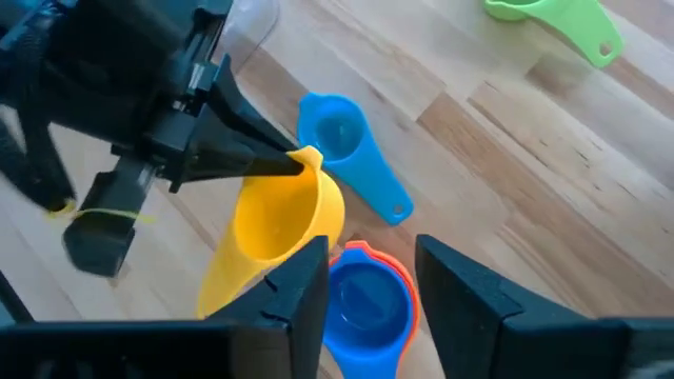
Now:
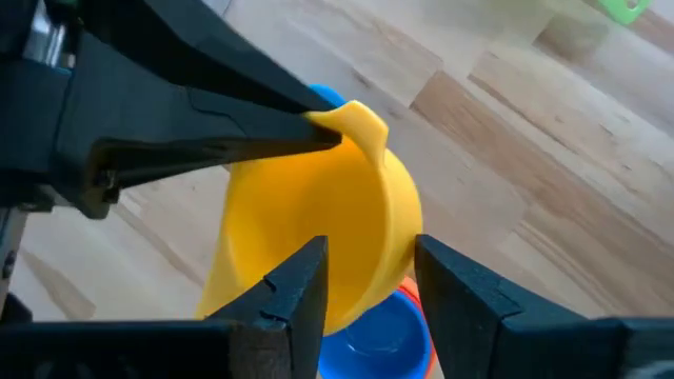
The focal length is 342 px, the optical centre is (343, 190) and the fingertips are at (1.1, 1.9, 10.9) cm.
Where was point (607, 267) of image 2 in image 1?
[573, 270]
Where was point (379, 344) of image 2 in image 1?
[370, 315]
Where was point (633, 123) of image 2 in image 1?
[605, 151]
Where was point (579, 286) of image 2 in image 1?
[547, 284]
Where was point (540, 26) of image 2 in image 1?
[531, 63]
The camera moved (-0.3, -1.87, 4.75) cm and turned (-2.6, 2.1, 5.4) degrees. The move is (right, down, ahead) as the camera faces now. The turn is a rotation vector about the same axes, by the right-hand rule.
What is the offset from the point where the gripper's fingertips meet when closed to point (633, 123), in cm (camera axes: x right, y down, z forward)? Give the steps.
Match in image 1: (605, 151)
Lens distortion: small
Without the rotation = (605, 151) rotated by (2.6, -2.1, -5.4) degrees = (582, 113)
Shift in x = 582 - 633 = -51 px
Pixels from centre = 582 - 343 = 239 px
Depth = (focal length × move right - pixels from centre × move ahead) / shift = (342 × (-0.3) - 239 × 4.75) / (-51) = (-102.6 - 1135.25) / (-51) = -1237.85 / (-51) = 24.3 cm
Right of the camera ≈ 20.9 cm
Down from the camera ≈ -4.8 cm
Offset = (right, down, depth) - fingertips = (20.9, -4.8, 24.3) - (1.1, 1.9, 10.9) = (19.8, -6.7, 13.4) cm
Would closing now pinch that exact spot? no
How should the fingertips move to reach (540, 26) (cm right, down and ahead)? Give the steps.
Match in image 1: (531, 63)
Lens distortion: small
Without the rotation = (531, 63) rotated by (2.6, -2.1, -5.4) degrees = (505, 31)
Shift in x = 505 - 540 = -35 px
Pixels from centre = 505 - 343 = 162 px
Depth = (focal length × move right - pixels from centre × move ahead) / shift = (342 × (-0.3) - 162 × 4.75) / (-35) = (-102.6 - 769.5) / (-35) = -872.1 / (-35) = 24.9 cm
Right of the camera ≈ 14.5 cm
Down from the camera ≈ -12.1 cm
Offset = (right, down, depth) - fingertips = (14.5, -12.1, 24.9) - (1.1, 1.9, 10.9) = (13.4, -14.0, 14.0) cm
Would closing now pinch that exact spot? no
